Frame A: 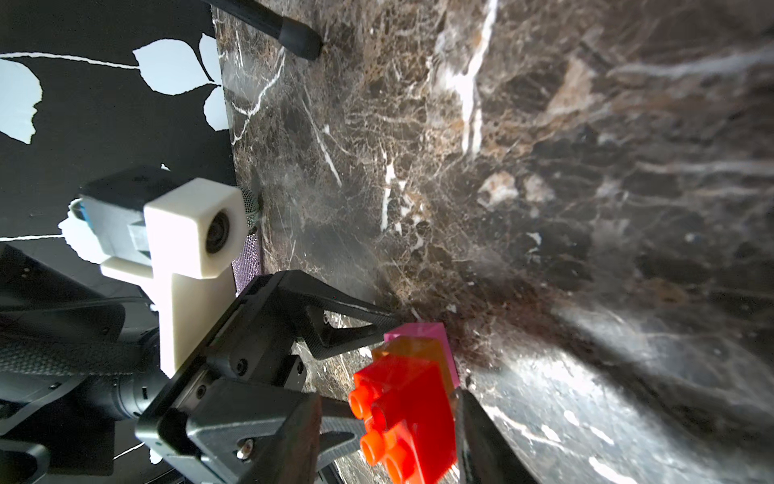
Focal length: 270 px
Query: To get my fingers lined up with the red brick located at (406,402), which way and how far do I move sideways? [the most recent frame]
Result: 0.8 cm right
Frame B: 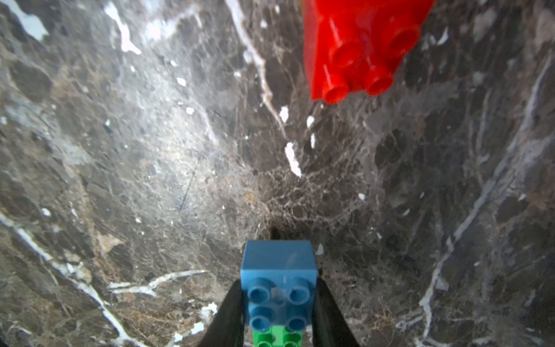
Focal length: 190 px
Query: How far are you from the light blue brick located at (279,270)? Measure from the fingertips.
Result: 2.1 cm
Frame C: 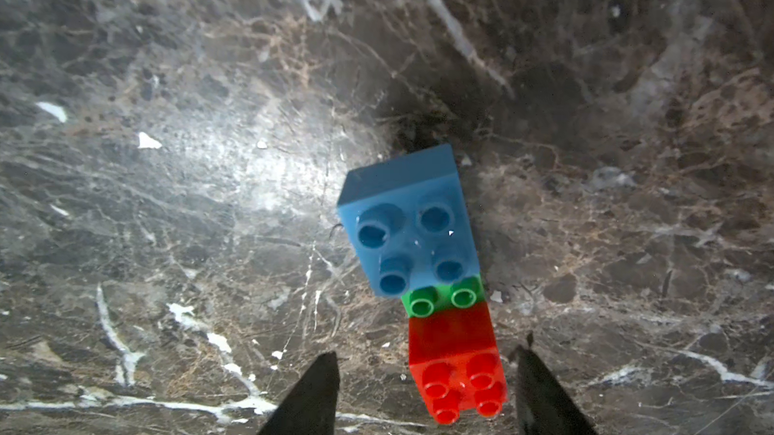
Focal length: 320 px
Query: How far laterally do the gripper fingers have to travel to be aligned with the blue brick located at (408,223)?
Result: 0.4 cm left
